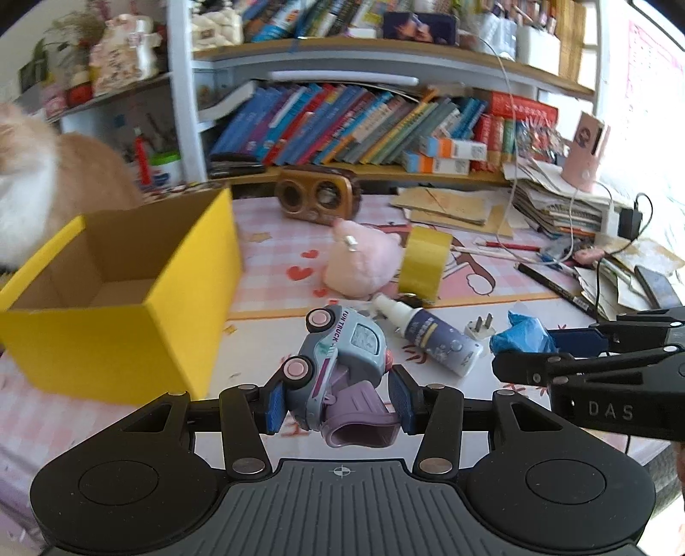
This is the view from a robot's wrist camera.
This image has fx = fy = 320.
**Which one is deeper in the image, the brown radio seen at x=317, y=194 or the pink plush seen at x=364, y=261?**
The more distant is the brown radio.

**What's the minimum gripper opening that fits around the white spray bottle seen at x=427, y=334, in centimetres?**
I'd say 3.3 cm.

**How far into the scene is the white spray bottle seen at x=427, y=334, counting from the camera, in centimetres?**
Roughly 27.6 cm.

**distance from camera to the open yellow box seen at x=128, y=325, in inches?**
Estimated at 6.8 in.

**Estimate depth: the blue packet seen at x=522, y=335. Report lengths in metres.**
Around 0.169 m.

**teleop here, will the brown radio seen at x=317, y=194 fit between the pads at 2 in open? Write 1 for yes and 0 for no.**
0

